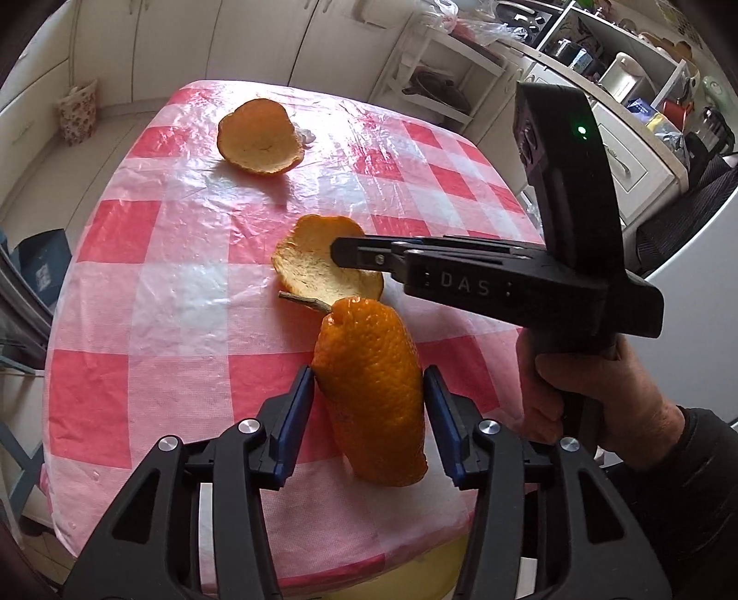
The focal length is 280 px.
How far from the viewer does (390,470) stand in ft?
0.342

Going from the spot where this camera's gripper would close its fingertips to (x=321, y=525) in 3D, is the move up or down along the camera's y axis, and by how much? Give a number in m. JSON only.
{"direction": "down", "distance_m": 0.069}

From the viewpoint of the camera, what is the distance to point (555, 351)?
0.109 metres

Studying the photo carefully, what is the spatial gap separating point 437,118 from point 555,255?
1.196 meters

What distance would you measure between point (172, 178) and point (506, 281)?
0.759 feet

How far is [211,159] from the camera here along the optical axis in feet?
0.635

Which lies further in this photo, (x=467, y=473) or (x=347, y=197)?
(x=347, y=197)

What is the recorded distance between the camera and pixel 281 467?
0.066m

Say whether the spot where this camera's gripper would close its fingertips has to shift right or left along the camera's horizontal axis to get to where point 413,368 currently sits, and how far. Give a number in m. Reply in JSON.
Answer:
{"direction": "right", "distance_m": 0.019}

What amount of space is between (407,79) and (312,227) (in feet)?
3.418

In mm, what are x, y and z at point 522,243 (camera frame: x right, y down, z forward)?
(106, -39, 170)

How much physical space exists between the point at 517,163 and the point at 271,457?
109.0 cm

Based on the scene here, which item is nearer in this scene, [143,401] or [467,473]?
[467,473]

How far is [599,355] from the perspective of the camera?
9.0cm

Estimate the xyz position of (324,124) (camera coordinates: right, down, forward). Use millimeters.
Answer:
(-50, -206, 286)

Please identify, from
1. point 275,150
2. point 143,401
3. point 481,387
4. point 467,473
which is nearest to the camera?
point 467,473

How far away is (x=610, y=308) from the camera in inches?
3.21

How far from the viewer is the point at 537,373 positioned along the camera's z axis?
0.125m

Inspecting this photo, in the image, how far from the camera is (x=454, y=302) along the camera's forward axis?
0.102 m

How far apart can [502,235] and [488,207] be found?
0.162ft

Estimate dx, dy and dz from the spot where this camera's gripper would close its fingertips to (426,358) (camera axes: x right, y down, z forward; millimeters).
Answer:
(38, 2, 45)

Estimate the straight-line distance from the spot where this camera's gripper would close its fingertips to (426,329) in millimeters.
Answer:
72

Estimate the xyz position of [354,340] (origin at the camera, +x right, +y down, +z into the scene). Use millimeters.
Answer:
(-5, 15, 105)

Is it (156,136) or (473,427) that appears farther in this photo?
(156,136)

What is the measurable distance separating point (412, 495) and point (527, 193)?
980 mm

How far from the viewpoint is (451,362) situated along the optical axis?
0.593 ft

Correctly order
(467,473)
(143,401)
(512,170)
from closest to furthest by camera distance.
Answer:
1. (467,473)
2. (143,401)
3. (512,170)
